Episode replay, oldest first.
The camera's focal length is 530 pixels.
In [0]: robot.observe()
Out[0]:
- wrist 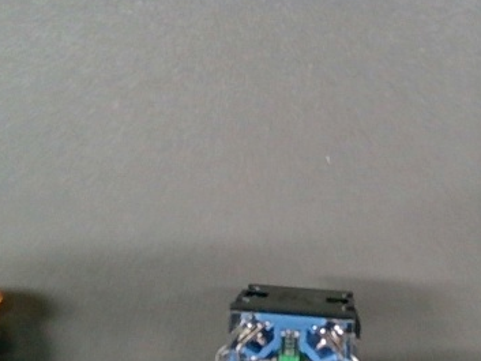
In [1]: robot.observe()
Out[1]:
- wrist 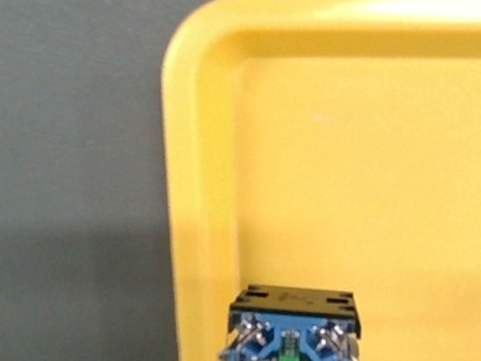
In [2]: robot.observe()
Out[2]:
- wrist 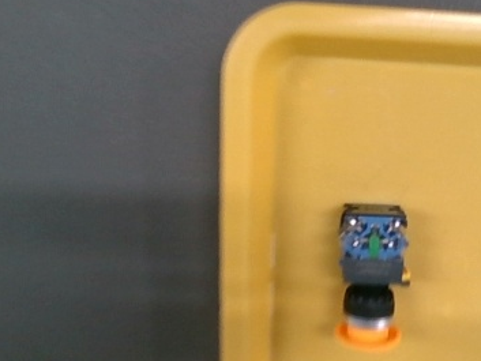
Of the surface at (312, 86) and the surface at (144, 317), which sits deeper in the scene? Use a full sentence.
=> Between the surface at (312, 86) and the surface at (144, 317), the more distant from the lens is the surface at (144, 317).
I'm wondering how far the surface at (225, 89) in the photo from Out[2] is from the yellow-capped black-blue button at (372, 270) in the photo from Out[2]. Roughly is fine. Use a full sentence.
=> The straight-line distance between the yellow-capped black-blue button at (372, 270) in the photo from Out[2] and the surface at (225, 89) in the photo from Out[2] is 12 cm.
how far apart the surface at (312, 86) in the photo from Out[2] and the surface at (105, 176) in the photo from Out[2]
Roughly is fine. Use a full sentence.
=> Measured point to point, the surface at (312, 86) in the photo from Out[2] and the surface at (105, 176) in the photo from Out[2] are 13 cm apart.
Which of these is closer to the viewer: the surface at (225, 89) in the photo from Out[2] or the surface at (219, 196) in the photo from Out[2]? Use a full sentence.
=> Out of the surface at (225, 89) in the photo from Out[2] and the surface at (219, 196) in the photo from Out[2], closest to the camera is the surface at (225, 89) in the photo from Out[2].
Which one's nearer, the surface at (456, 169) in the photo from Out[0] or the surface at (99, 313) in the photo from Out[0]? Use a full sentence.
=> In the comparison between the surface at (456, 169) in the photo from Out[0] and the surface at (99, 313) in the photo from Out[0], the closer to the camera is the surface at (456, 169) in the photo from Out[0].
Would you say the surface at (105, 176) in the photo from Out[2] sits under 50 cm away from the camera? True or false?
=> True
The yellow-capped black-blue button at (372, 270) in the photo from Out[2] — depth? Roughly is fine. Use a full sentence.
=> The range from the camera to the yellow-capped black-blue button at (372, 270) in the photo from Out[2] is 27 cm.
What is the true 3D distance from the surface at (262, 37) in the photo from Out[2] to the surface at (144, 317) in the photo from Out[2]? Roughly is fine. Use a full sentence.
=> The straight-line distance between the surface at (262, 37) in the photo from Out[2] and the surface at (144, 317) in the photo from Out[2] is 19 cm.
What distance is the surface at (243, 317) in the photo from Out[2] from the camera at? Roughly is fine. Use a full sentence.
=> The z-distance from the camera to the surface at (243, 317) in the photo from Out[2] is 29 cm.
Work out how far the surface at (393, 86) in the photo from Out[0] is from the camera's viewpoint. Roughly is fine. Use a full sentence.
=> The estimated depth of the surface at (393, 86) in the photo from Out[0] from the camera is 18 cm.
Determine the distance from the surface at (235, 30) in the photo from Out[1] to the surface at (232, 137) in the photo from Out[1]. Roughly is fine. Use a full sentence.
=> The actual distance between the surface at (235, 30) in the photo from Out[1] and the surface at (232, 137) in the photo from Out[1] is close to 5 cm.
